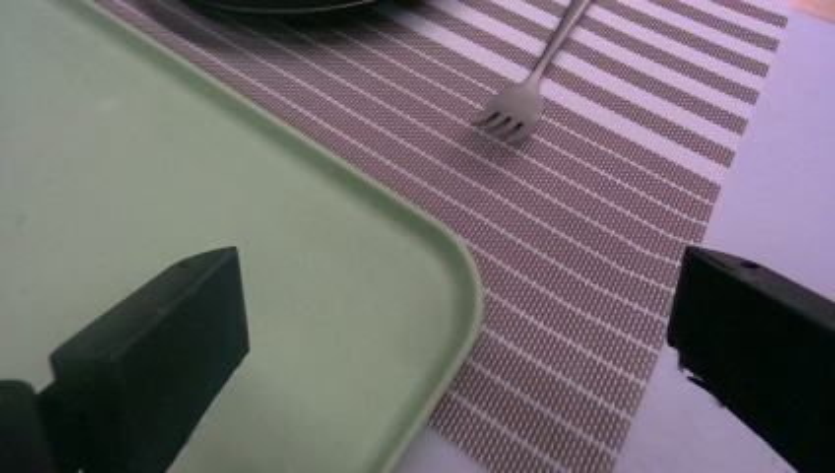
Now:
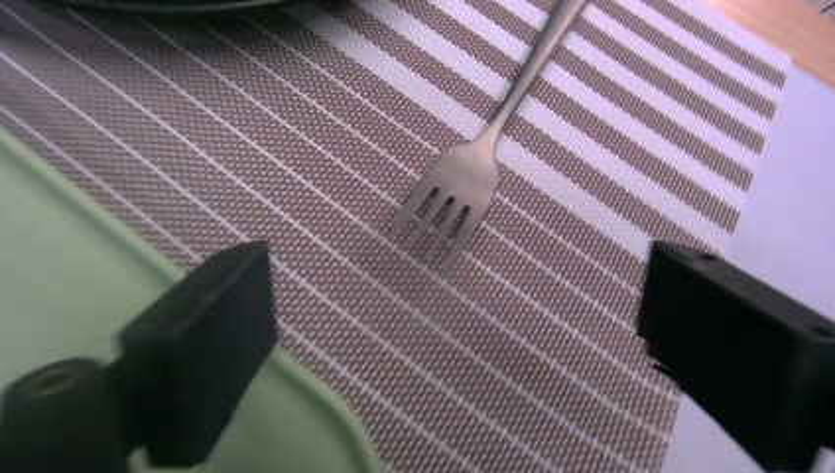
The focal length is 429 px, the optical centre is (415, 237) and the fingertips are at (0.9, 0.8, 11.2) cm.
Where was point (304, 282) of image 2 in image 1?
[403, 171]
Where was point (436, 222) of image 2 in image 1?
[498, 134]
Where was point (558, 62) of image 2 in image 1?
[584, 26]
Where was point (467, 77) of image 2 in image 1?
[514, 43]
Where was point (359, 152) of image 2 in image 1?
[440, 95]
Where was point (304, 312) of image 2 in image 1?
[405, 187]
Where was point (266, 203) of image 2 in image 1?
[375, 126]
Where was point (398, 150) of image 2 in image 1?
[468, 93]
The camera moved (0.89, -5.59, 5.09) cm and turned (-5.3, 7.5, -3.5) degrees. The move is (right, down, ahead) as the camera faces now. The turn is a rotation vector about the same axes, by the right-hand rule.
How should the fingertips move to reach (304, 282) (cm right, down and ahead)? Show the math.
Match in image 1: (403, 171)
Lens distortion: small
Without the rotation = (403, 171) rotated by (5.3, -7.5, 3.5) degrees = (351, 126)
Shift in y = 126 - 282 = -156 px
Pixels from centre = 126 - 237 = -111 px
Depth = (focal length × move down - pixels from centre × move ahead) / shift = (429 × (-5.59) - (-111) × 5.09) / (-156) = (-2398.11 - (-564.99)) / (-156) = -1833.12 / (-156) = 11.8 cm
Right of the camera = (x - centre x) × depth / focal length = (304 - 415) × 11.8 / 429 = -3.1 cm
Down from the camera = (y - centre y) × depth / focal length = (282 - 237) × 11.8 / 429 = 1.2 cm
Offset = (right, down, depth) - fingertips = (-3.1, 1.2, 11.8) - (0.9, 0.8, 11.2) = (-4.0, 0.4, 0.6) cm
Between the fingers? maybe
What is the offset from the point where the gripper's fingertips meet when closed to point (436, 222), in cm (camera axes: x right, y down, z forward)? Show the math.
Match in image 1: (498, 134)
Lens distortion: small
Without the rotation = (498, 134) rotated by (5.3, -7.5, 3.5) degrees = (450, 97)
Shift in y = 97 - 222 = -125 px
Pixels from centre = 97 - 237 = -140 px
Depth = (focal length × move down - pixels from centre × move ahead) / shift = (429 × (-5.59) - (-140) × 5.09) / (-125) = (-2398.11 - (-712.6)) / (-125) = -1685.51 / (-125) = 13.5 cm
Right of the camera = (x - centre x) × depth / focal length = (436 - 415) × 13.5 / 429 = 0.7 cm
Down from the camera = (y - centre y) × depth / focal length = (222 - 237) × 13.5 / 429 = -0.5 cm
Offset = (right, down, depth) - fingertips = (0.7, -0.5, 13.5) - (0.9, 0.8, 11.2) = (-0.2, -1.3, 2.3) cm
Between the fingers? no
